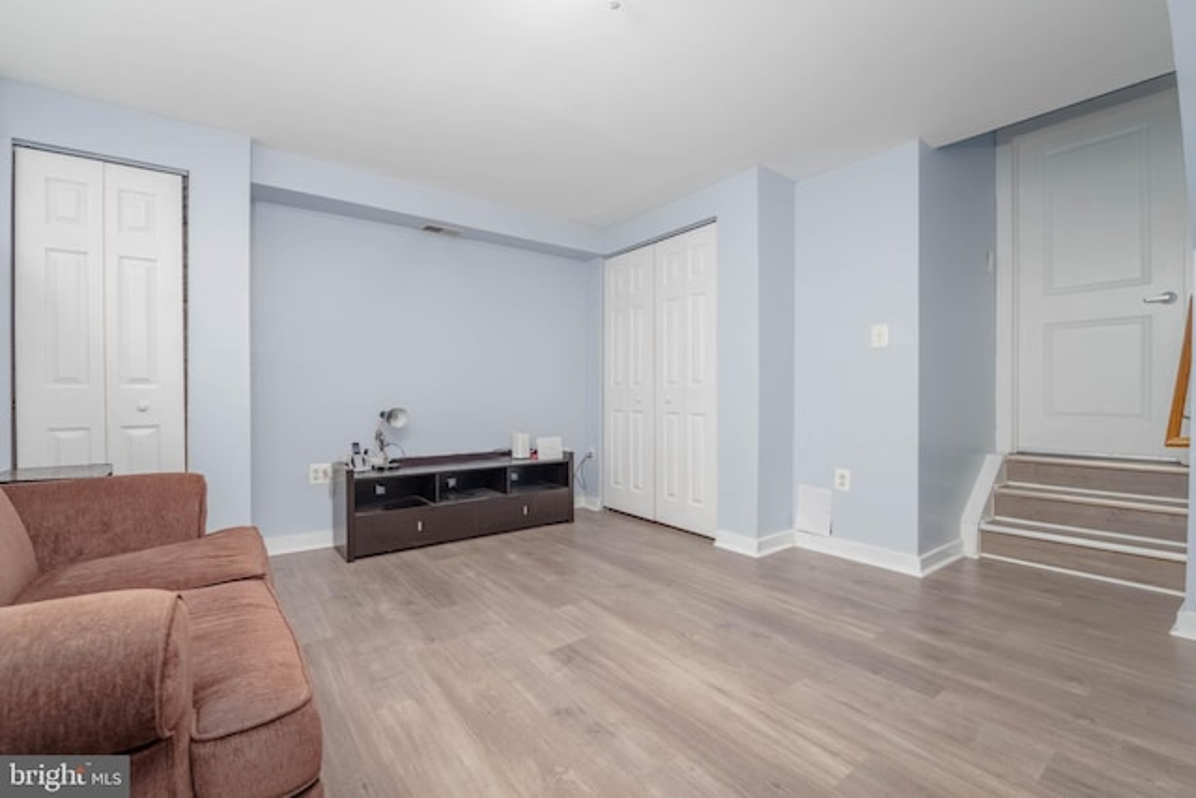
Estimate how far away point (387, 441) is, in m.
3.438
